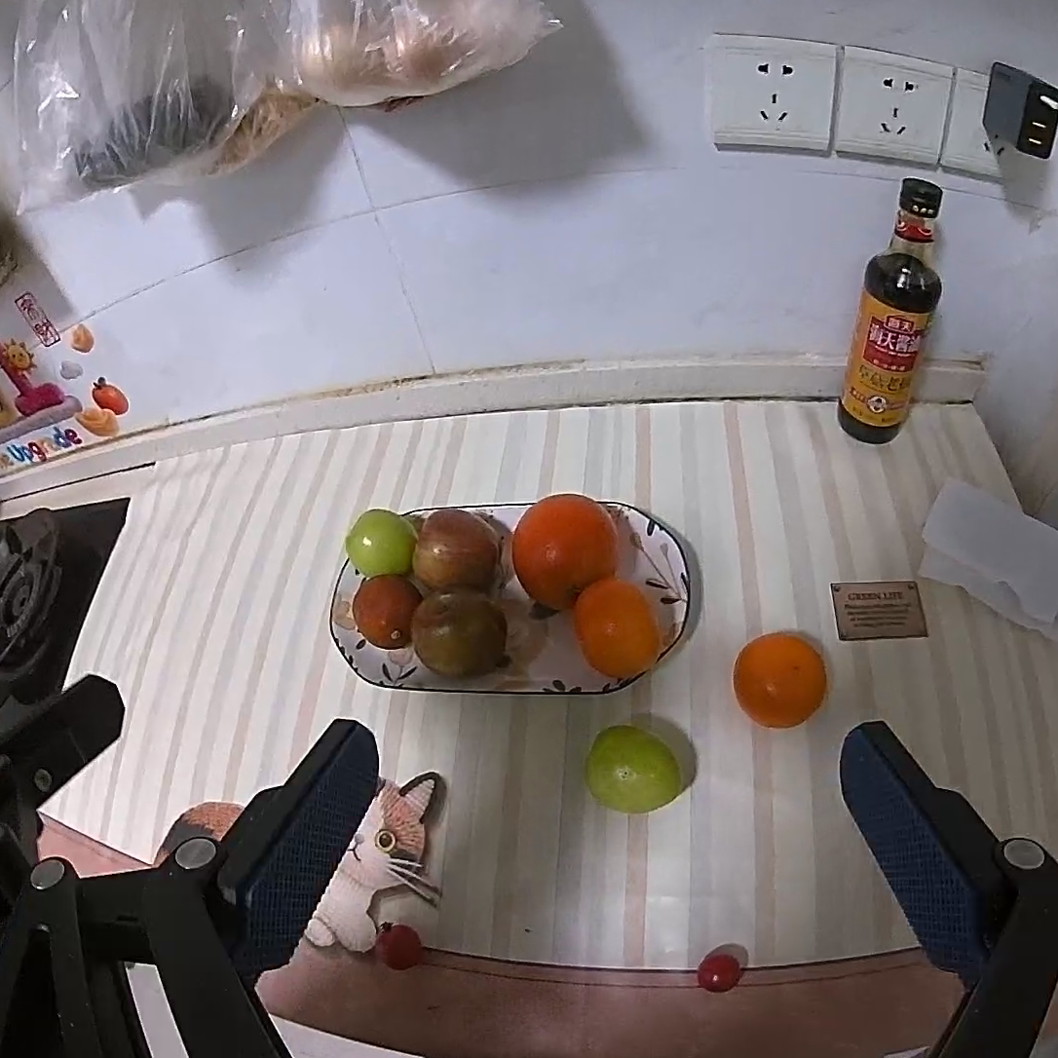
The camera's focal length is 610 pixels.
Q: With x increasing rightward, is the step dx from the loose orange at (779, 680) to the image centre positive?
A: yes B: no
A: B
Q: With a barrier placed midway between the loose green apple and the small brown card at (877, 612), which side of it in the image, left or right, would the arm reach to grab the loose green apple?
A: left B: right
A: A
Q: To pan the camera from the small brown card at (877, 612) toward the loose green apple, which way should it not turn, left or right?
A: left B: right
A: B
